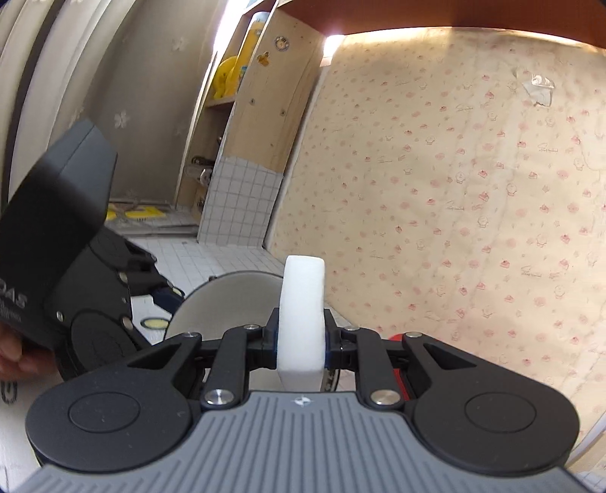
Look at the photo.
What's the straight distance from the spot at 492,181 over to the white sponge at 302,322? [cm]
roughly 25.1 cm
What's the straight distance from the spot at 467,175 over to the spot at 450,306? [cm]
roughly 14.1 cm
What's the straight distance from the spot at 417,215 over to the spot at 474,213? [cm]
roughly 7.0 cm
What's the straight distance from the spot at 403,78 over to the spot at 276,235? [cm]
roughly 35.1 cm
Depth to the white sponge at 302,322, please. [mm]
roughly 101 mm
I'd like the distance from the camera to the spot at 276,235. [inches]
roughly 20.9 in
